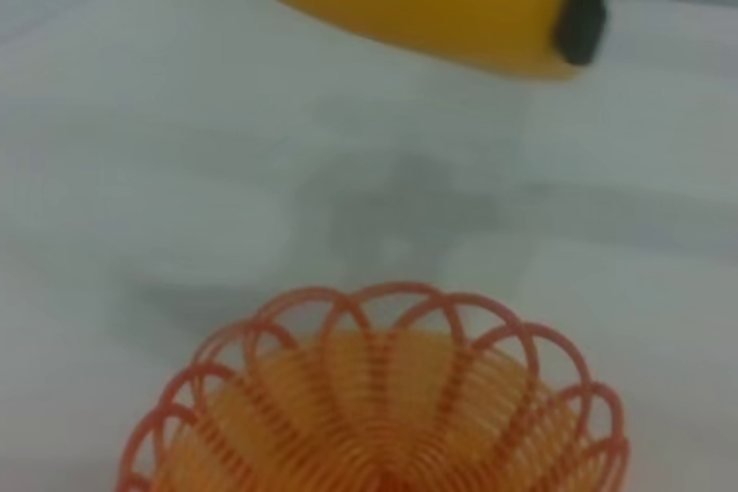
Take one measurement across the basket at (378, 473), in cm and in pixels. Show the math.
True span ≈ 13.0 cm
Edges: (121, 472), (622, 472)
Apparent span = 622 − 121 = 501 px
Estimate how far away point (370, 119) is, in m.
0.660
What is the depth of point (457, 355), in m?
0.382
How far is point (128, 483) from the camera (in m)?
0.299
